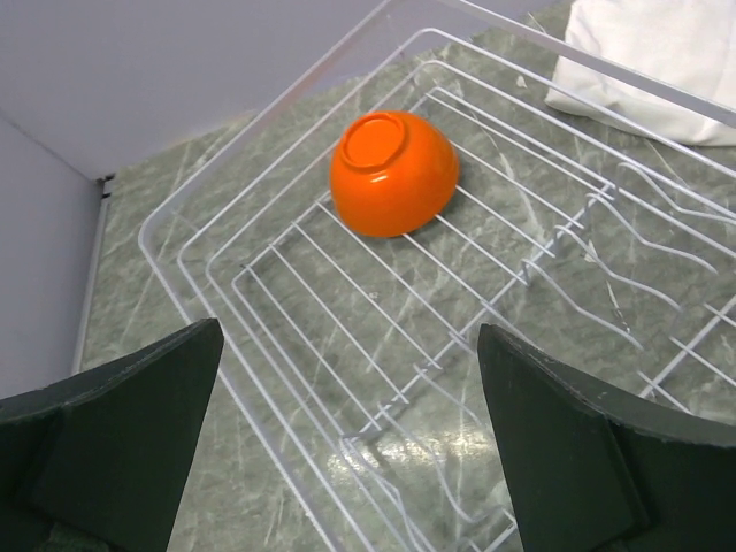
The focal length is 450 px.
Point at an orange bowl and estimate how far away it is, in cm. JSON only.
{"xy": [395, 171], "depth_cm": 34.6}
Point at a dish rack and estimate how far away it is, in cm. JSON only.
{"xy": [583, 235], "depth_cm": 35.4}
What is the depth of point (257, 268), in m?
0.45
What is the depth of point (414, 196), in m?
0.35
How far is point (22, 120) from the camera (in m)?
0.52
